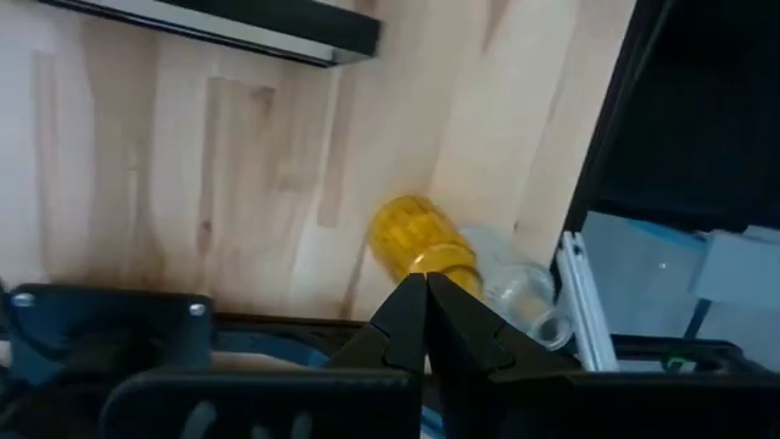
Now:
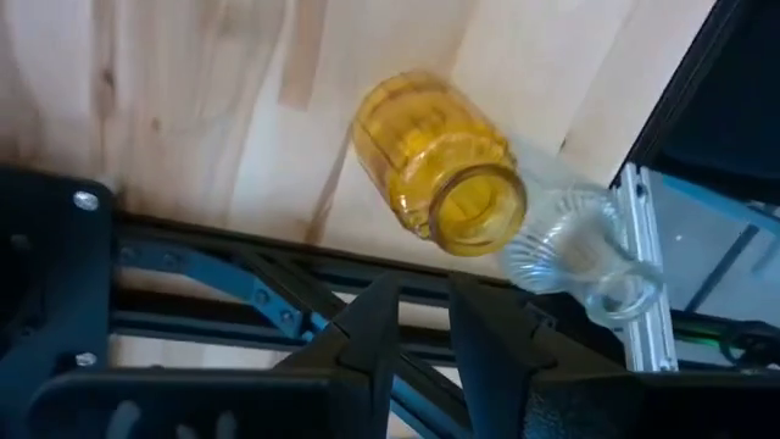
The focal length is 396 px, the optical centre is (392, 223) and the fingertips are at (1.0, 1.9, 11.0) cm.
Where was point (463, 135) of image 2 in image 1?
[443, 246]
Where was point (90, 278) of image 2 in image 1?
[197, 361]
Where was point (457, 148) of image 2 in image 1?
[440, 254]
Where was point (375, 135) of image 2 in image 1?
[384, 243]
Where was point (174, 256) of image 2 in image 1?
[255, 340]
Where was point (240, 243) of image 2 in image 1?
[298, 326]
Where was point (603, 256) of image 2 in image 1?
[541, 307]
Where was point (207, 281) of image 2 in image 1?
[277, 355]
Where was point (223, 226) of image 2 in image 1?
[283, 314]
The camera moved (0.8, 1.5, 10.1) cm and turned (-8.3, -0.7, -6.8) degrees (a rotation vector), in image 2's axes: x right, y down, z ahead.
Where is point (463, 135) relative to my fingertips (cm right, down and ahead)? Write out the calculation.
In image 1: (443, 246)
Lens distortion: small
With the camera's turn undone = (443, 246) rotated by (8.3, 0.7, 6.8) degrees = (448, 195)
Parallax in y = 195 - 135 = 60 px
Pixels from centre = 195 - 223 = -28 px
Depth = (focal length * move down - pixels from centre * move ahead) / parallax = (396 * 1.5 - (-28) * 10.1) / 60 = (594 - (-282.8)) / 60 = 876.8 / 60 = 14.6 cm
Right of the camera = (x - centre x) * depth / focal length = (463 - 392) * 14.6 / 396 = 2.6 cm
Down from the camera = (y - centre y) * depth / focal length = (135 - 223) * 14.6 / 396 = -3.2 cm
Offset = (right, down, depth) - fingertips = (2.6, -3.2, 14.6) - (1.0, 1.9, 11.0) = (1.6, -5.1, 3.6) cm
Between the fingers? no
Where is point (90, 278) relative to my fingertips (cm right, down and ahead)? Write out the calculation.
In image 1: (197, 361)
Lens distortion: small
With the camera's turn undone = (197, 361) rotated by (8.3, 0.7, 6.8) degrees = (198, 276)
Parallax in x = 198 - 90 = 108 px
Pixels from centre = 198 - 392 = -194 px
Depth = (focal length * move right - pixels from centre * move ahead) / parallax = (396 * 0.8 - (-194) * 10.1) / 108 = (316.8 - (-1959.4)) / 108 = 2276.2 / 108 = 21.1 cm
Right of the camera: about -16.3 cm
Down from the camera: about 3.0 cm
Offset = (right, down, depth) - fingertips = (-16.3, 3.0, 21.1) - (1.0, 1.9, 11.0) = (-17.3, 1.1, 10.1) cm
Between the fingers? no
